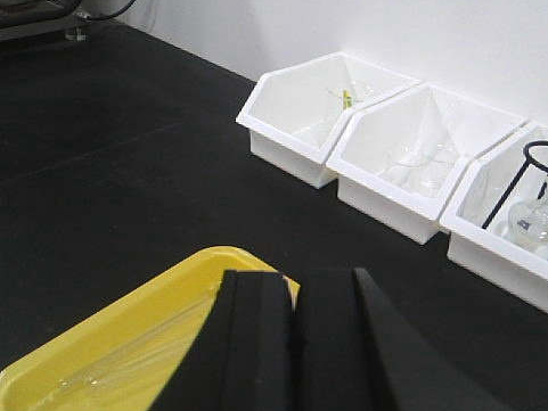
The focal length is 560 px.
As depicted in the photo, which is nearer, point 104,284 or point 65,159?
point 104,284

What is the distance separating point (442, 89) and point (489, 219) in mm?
238

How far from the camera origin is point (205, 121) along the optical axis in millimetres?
894

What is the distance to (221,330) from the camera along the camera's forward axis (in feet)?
0.318

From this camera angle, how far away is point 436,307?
588 mm

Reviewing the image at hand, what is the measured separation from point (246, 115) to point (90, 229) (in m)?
0.259

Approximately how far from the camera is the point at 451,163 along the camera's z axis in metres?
0.805

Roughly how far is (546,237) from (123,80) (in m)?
0.729

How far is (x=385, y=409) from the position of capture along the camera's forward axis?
0.077 meters

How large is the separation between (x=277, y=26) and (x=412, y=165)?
1.191ft

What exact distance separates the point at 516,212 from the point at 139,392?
17.55 inches

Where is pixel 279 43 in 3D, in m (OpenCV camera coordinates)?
(0.010, -0.288, 0.982)

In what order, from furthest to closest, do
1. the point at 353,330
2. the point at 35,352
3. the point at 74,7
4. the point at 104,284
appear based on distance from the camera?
the point at 74,7 > the point at 104,284 > the point at 35,352 > the point at 353,330

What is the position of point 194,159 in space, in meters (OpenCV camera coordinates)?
(-0.112, -0.064, 0.791)

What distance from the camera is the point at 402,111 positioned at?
768 millimetres

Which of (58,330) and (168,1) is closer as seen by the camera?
(58,330)

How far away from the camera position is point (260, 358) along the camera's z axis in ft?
0.291

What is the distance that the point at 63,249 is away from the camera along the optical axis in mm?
615

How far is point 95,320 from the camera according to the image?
1.625 feet

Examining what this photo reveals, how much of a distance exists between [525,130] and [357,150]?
216mm

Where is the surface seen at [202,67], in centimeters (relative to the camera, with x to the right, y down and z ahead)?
(-14.0, -27.0, 108.8)

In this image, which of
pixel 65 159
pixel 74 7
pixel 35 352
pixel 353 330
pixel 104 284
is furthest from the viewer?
pixel 74 7
